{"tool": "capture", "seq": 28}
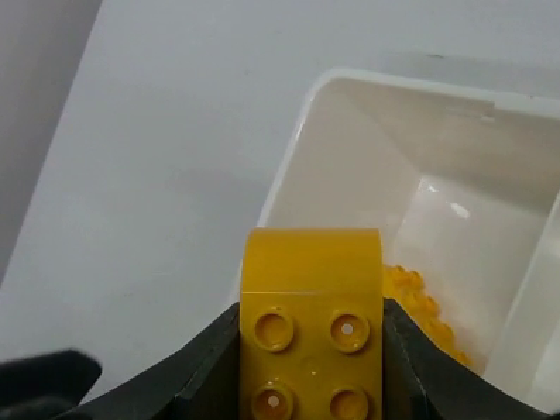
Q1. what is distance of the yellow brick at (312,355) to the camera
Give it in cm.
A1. Maybe 11.7 cm.

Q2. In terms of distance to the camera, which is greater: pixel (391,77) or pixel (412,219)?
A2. That's pixel (412,219).

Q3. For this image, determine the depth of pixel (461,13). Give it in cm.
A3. Around 30.6 cm.

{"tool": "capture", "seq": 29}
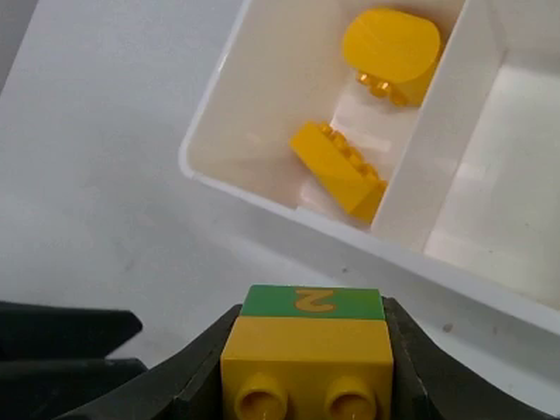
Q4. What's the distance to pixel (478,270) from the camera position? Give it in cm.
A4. Close to 27.4 cm.

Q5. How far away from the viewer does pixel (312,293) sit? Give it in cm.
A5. Maybe 12.8 cm.

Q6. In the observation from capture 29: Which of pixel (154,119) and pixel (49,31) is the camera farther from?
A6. Pixel (49,31) sits farther back.

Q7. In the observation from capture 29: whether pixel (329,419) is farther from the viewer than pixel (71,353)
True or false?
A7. False

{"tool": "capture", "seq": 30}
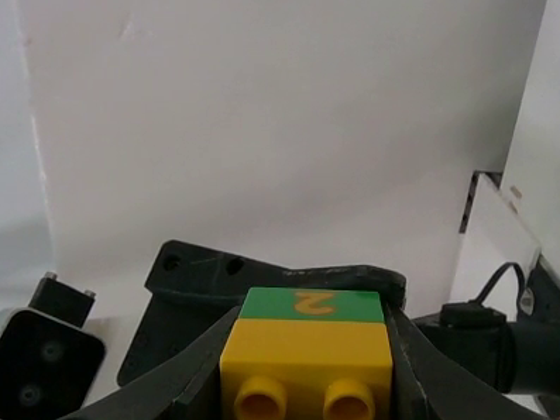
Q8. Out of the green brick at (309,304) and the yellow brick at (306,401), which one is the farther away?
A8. The green brick is deeper.

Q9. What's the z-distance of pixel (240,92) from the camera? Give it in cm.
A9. That's 66.7 cm.

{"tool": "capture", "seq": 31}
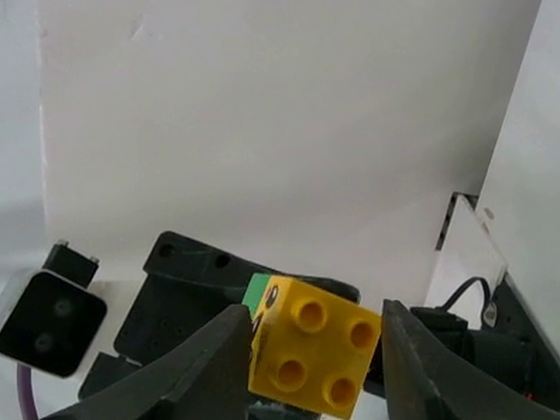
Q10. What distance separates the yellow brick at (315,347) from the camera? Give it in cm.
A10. The yellow brick at (315,347) sits about 14.3 cm away.

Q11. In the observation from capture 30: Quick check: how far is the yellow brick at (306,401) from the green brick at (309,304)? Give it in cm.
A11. Approximately 2.9 cm.

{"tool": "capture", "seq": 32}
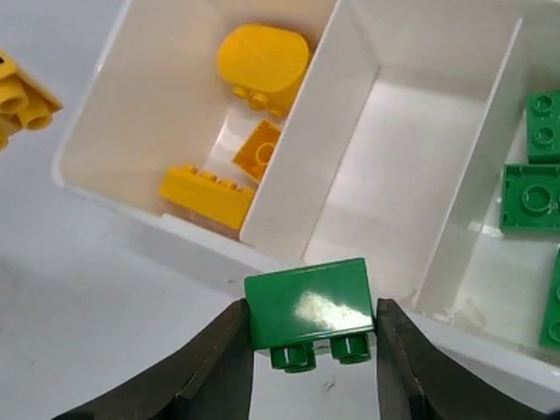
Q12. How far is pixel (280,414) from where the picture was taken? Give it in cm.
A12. I'd say 29.1 cm.

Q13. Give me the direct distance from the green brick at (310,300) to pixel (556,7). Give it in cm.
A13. Approximately 15.6 cm.

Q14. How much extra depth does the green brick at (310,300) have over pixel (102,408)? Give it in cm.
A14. The gap is 5.4 cm.

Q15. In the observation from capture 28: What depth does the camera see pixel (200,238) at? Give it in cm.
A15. It's about 40.1 cm away.

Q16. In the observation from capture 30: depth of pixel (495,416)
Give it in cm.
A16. Maybe 7.0 cm.

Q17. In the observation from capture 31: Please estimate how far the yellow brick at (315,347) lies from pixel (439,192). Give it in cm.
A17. I'd say 65.6 cm.

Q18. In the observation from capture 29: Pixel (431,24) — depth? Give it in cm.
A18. About 29.2 cm from the camera.

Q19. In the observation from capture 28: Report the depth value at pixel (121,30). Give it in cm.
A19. Pixel (121,30) sits about 54.2 cm away.

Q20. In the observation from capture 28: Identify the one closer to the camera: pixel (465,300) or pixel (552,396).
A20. Pixel (552,396) is the nearer one.

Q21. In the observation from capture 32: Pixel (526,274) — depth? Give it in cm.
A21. Depth: 24.8 cm.

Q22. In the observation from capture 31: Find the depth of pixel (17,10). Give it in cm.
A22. Roughly 71.0 cm from the viewpoint.

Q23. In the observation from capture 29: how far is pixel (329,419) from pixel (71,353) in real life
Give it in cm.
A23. ~23.5 cm

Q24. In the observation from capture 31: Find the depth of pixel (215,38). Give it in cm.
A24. It's about 68.0 cm away.

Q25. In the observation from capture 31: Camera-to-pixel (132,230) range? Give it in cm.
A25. Approximately 78.2 cm.

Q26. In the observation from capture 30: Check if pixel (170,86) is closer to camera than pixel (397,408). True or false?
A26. False

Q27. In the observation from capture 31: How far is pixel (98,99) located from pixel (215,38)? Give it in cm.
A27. Best guess: 16.2 cm.

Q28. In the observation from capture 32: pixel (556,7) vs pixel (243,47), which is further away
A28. Pixel (243,47) lies farther out.

